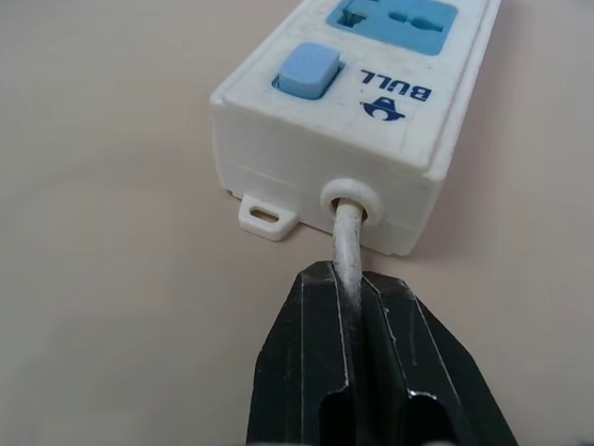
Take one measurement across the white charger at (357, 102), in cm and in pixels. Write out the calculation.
Actual size ≈ 6.0 cm
Edges: (241, 66), (458, 134)
Apparent size = √((458 − 241)² + (134 − 66)²) = 227 px
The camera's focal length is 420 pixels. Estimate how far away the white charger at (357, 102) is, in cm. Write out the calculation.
Distance from the camera = focal length × actual size / apparent size = 420 × 6.0 / 227 = 11.1 cm
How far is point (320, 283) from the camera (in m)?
0.080
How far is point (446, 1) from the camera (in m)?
0.161
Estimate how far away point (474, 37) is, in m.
0.149
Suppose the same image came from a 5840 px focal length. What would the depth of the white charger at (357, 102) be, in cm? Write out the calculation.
Distance from the camera = focal length × actual size / apparent size = 5840 × 6.0 / 227 = 154.4 cm
